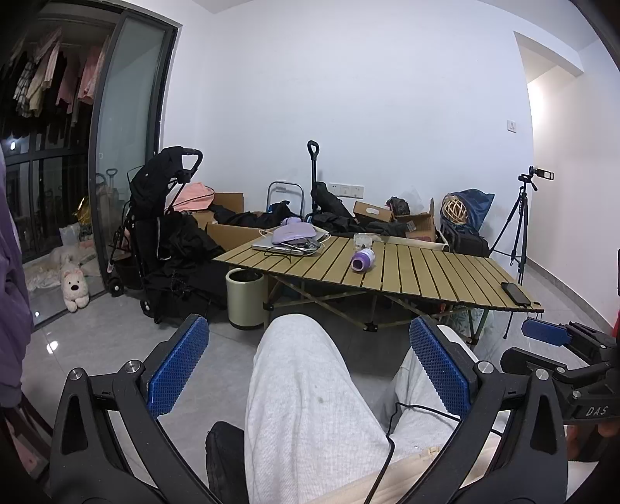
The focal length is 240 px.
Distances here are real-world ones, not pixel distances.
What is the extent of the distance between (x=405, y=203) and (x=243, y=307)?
3.721 feet

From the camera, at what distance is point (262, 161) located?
5.821 ft

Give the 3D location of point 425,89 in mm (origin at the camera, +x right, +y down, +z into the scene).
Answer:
(837, -1120, 1274)

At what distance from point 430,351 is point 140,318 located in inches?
58.95

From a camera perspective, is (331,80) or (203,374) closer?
(203,374)

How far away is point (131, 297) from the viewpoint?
1.298 meters

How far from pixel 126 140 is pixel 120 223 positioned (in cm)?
65.4

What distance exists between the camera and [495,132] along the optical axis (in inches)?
46.41

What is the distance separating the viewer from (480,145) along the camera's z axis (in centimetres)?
124.7

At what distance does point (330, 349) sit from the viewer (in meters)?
0.359

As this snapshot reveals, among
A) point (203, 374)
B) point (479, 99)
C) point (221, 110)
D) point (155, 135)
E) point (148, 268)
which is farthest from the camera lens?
point (221, 110)

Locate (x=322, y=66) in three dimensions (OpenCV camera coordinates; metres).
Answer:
(0.117, -1.374, 1.431)

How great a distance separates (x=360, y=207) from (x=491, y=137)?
3.870 feet

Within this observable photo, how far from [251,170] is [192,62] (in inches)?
50.63

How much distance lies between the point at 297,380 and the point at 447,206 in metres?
1.465

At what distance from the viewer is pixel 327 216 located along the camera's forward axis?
53.01 inches

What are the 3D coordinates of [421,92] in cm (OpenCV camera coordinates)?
(80.3, -109.9, 129.0)

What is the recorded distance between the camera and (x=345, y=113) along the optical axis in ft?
4.919

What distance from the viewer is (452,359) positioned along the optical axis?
70 mm

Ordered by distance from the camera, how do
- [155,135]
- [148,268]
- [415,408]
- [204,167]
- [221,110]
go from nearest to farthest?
[415,408], [148,268], [155,135], [221,110], [204,167]

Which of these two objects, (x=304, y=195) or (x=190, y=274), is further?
(x=304, y=195)

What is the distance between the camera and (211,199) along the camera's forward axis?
1.756m

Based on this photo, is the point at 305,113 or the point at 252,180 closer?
the point at 305,113
